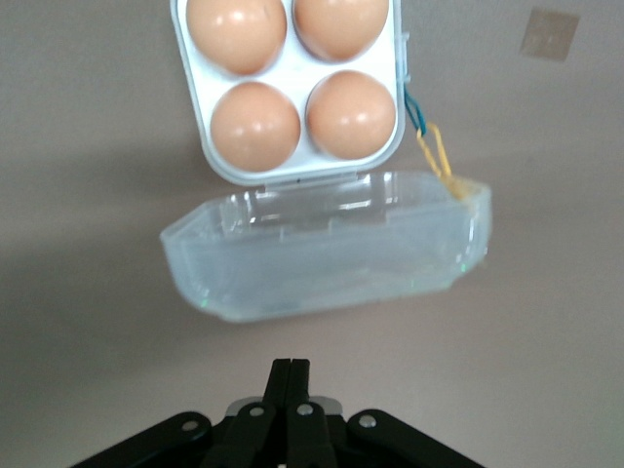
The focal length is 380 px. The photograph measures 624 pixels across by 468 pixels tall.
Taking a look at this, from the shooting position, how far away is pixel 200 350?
27.3 centimetres

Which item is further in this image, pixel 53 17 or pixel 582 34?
pixel 582 34

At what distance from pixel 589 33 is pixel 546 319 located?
0.20 meters

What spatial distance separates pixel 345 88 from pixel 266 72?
37 millimetres

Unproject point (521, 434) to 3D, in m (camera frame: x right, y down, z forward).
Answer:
(0.187, 0.178, 0.340)

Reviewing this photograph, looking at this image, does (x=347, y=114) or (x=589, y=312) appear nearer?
(x=347, y=114)

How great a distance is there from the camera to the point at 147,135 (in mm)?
215

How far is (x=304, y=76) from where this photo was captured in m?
0.18

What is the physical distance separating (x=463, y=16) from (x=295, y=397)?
0.21 meters

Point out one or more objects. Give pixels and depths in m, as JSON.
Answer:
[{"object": "tray", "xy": [303, 175], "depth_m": 0.191}, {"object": "eggs", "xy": [255, 126], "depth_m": 0.168}]

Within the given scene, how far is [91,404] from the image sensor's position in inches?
11.08

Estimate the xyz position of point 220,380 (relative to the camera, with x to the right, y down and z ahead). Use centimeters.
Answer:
(-7.1, 10.8, 28.5)

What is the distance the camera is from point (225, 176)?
0.19 meters

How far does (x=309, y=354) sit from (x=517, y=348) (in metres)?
0.17

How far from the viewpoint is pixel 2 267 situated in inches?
9.29

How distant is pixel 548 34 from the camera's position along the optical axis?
0.708 ft

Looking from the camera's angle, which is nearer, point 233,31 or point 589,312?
point 233,31

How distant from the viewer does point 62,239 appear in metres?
0.23
